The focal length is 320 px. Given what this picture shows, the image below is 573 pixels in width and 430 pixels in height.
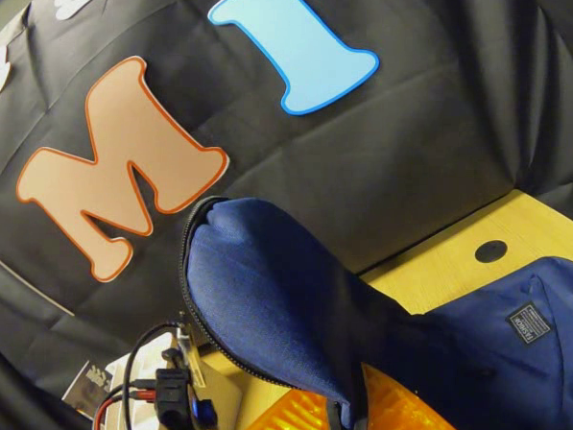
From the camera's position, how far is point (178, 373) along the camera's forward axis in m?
0.253

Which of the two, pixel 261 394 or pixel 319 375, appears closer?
pixel 319 375

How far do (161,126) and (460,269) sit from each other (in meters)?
0.544

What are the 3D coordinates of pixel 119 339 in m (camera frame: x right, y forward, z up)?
(-0.448, 0.640, -0.336)

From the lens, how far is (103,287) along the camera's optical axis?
1.828ft

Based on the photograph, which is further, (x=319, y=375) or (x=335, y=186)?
(x=335, y=186)

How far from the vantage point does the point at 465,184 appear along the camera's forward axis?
1.530ft

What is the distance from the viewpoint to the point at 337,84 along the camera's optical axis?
0.424 meters

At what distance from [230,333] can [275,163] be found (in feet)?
1.313

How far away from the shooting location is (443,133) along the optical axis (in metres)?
0.431

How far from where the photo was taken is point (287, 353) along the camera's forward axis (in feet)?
0.312

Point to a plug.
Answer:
(174, 399)

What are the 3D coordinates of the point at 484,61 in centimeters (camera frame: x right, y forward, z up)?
(30.5, 37.1, 30.4)

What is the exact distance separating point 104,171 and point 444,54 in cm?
60.2

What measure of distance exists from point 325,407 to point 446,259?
452 mm

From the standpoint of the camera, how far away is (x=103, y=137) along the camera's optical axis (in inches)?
17.54

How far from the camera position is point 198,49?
0.415m

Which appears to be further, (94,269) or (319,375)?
(94,269)
